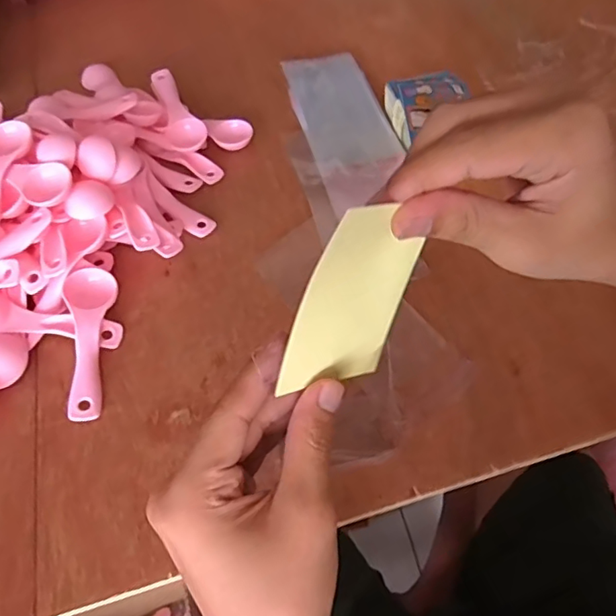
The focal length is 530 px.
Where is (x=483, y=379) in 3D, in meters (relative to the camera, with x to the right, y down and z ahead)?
(0.120, 0.049, 0.360)

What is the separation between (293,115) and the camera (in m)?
0.53

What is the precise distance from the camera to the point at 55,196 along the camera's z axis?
39.5 cm

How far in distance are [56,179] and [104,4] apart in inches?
17.16

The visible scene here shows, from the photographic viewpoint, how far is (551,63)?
0.57 meters

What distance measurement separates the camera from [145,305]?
16.28 inches

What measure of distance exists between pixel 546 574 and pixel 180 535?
464 mm

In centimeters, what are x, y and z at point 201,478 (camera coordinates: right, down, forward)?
(-4.1, 6.5, 20.3)

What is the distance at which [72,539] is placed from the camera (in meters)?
0.32

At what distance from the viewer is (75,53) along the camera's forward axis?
631 mm

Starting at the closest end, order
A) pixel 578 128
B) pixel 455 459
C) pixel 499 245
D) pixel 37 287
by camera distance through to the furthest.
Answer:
pixel 578 128, pixel 499 245, pixel 455 459, pixel 37 287

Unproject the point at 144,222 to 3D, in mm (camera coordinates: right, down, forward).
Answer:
(-125, -66, 407)

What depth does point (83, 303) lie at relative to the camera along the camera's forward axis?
38.9 cm

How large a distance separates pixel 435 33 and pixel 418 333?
0.42m

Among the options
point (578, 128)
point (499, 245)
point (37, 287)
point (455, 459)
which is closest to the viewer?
point (578, 128)

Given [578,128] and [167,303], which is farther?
[167,303]

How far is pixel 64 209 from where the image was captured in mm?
409

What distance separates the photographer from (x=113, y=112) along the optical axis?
491mm

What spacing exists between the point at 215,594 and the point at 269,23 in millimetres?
627

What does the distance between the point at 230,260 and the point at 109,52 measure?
36.6 cm

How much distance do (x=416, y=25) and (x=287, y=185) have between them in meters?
0.31

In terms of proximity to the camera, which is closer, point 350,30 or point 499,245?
point 499,245
